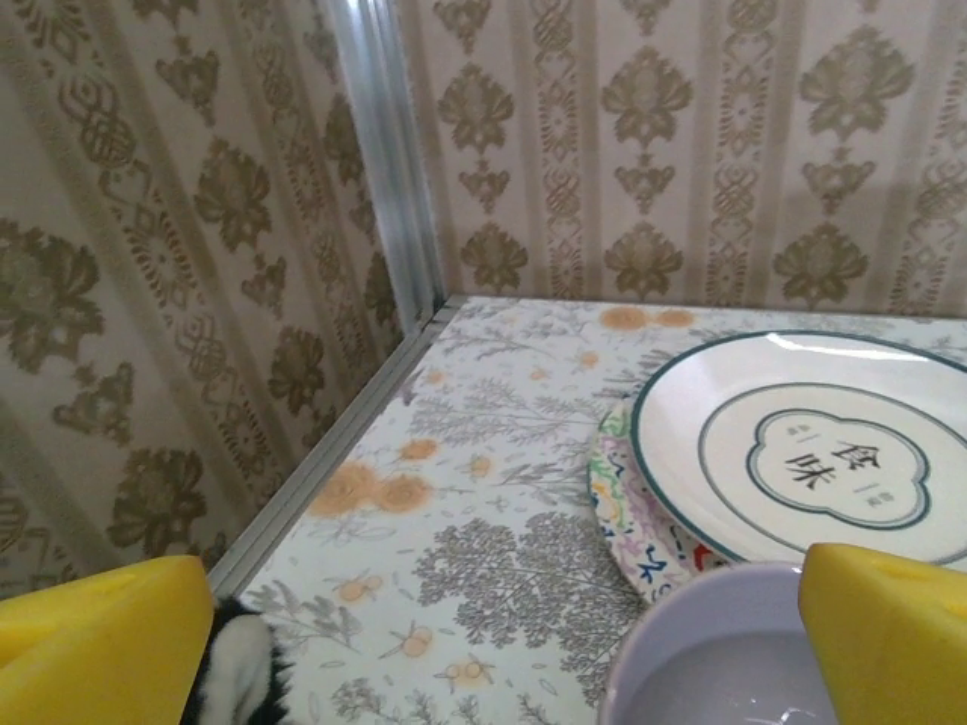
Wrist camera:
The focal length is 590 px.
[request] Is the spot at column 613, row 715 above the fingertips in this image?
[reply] no
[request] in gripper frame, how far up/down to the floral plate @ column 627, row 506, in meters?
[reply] down: 0.123m
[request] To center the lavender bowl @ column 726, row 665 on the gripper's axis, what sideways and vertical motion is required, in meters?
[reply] right: 0.069m / down: 0.086m
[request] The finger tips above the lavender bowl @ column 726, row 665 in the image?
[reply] yes
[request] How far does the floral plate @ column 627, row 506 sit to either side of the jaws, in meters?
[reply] right: 0.068m
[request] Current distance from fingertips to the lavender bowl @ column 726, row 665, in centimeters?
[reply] 12.1cm
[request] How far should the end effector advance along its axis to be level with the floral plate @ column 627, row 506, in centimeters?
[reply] 16.7cm
